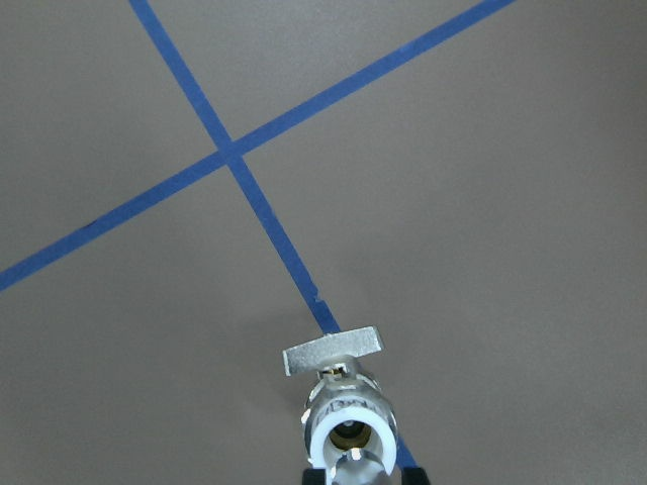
A grasp on the flat handle requires a jaw opening of about 1.3 cm.
From where the picture was taken, the flat handle is about 22.9 cm away.
Physically, the flat handle is about 4.9 cm in length.
